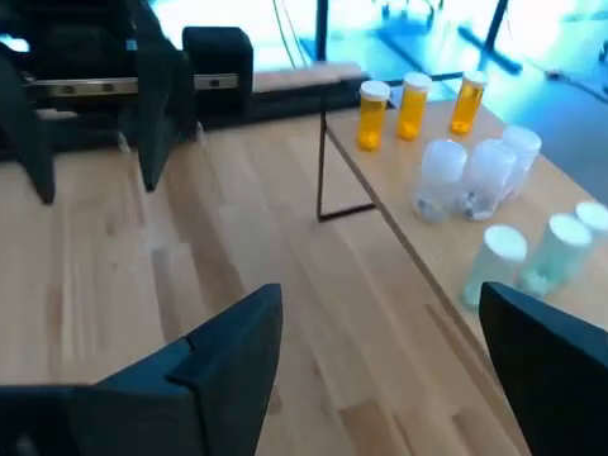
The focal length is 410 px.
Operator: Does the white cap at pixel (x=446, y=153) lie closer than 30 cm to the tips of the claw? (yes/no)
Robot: yes
